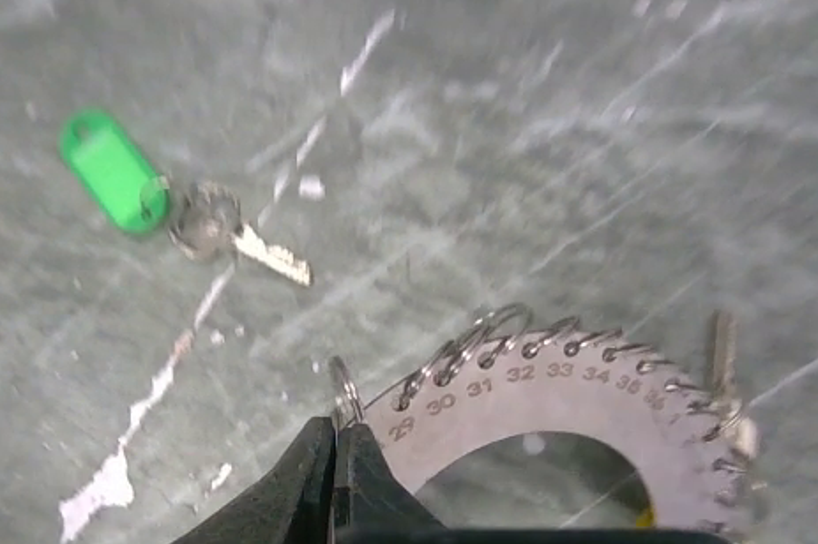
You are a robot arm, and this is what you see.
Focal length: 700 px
Operator: Test: the green key width greater than 0.4 inches? Yes or no?
Robot: yes
